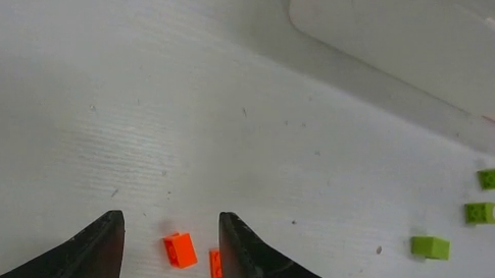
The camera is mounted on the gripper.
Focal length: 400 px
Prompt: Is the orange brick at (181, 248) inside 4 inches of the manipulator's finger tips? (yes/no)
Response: yes

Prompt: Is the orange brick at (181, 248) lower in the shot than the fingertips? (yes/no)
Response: yes

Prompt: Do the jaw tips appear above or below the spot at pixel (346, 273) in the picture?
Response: above

